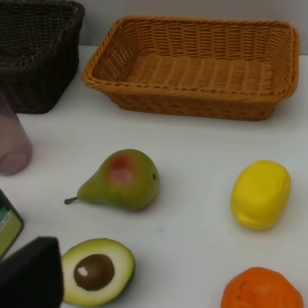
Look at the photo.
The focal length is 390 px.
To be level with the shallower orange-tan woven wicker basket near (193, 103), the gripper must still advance 42.2 cm.
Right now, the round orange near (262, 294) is 23.7 cm from the gripper tips.
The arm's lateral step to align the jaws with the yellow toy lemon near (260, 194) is 5.4 cm right.
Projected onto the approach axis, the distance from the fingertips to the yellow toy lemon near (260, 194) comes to 25.8 cm.
